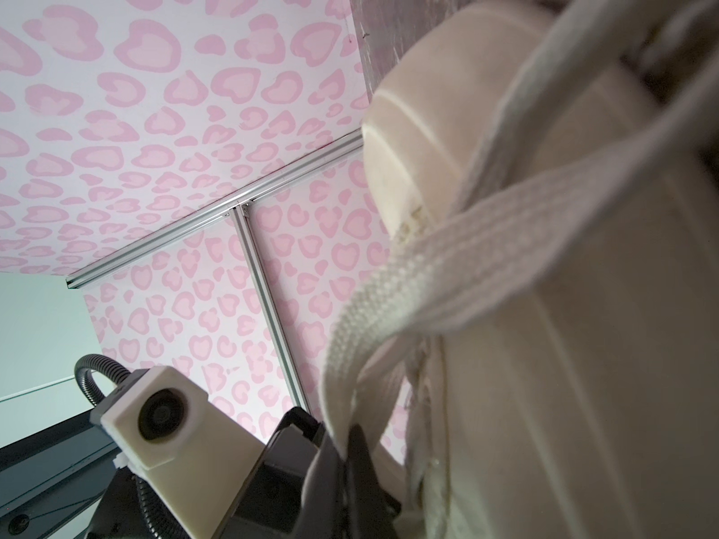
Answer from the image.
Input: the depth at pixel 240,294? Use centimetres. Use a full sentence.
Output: Pixel 240,294 has a depth from the camera of 78.6 cm.
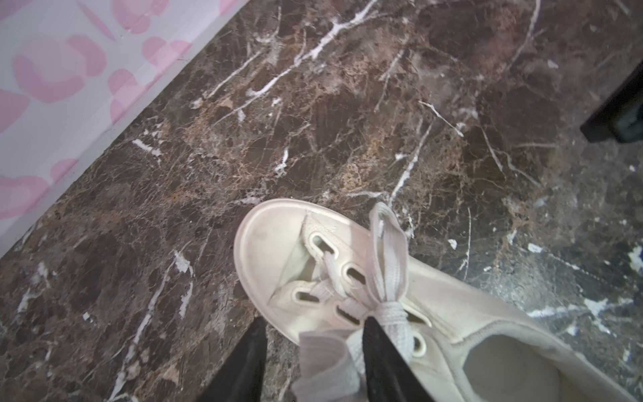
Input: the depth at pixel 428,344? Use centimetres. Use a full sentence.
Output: Pixel 428,344 has a depth from the camera of 11.7 cm.
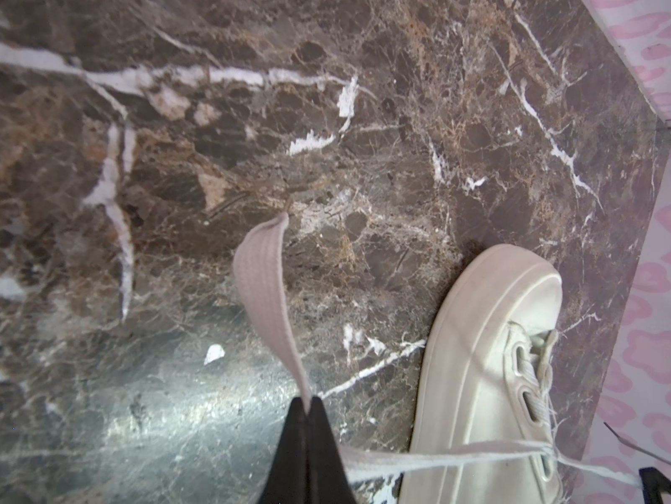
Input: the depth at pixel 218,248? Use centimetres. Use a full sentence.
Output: Pixel 218,248 has a depth from the camera of 12.7 cm.
